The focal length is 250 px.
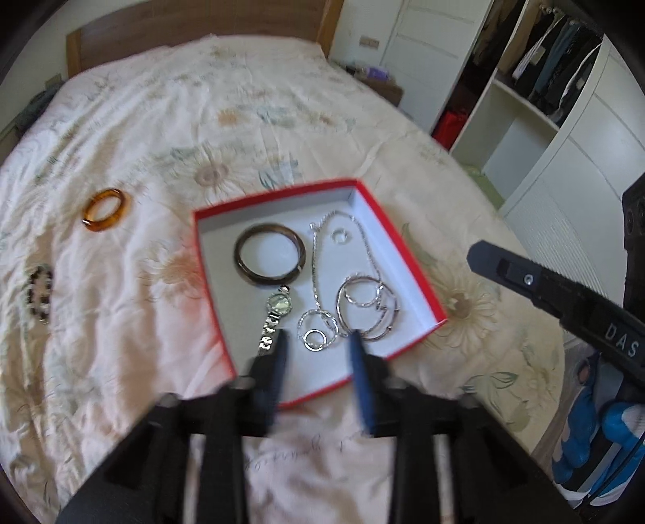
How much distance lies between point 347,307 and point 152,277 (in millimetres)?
209

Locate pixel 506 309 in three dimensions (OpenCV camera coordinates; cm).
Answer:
(27.8, 5.7, 28.9)

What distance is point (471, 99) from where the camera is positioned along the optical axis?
3.540 ft

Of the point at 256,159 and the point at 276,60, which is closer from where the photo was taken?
the point at 256,159

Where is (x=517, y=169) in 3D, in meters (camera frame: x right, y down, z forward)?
(1.378, -0.708, 1.200)

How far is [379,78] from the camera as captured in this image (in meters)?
1.323

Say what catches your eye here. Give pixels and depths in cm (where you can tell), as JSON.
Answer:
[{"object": "bedspread", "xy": [182, 120], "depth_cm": 38.2}, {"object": "red box", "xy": [408, 258], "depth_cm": 25.9}, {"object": "dark bangle", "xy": [268, 260]}, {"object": "necklace", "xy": [318, 283]}]

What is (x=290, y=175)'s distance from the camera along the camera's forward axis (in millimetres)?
332

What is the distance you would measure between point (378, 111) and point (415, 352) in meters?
0.633

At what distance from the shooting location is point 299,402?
0.189 meters

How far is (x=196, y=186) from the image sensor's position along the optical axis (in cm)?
29.1

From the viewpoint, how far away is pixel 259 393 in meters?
0.076

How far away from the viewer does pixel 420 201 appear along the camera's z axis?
14.25 inches

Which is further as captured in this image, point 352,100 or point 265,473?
point 352,100

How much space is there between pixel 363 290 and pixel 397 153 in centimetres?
31.5

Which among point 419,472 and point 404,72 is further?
point 404,72

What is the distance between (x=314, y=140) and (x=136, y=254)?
0.338 m

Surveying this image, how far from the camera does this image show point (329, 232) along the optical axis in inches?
11.55
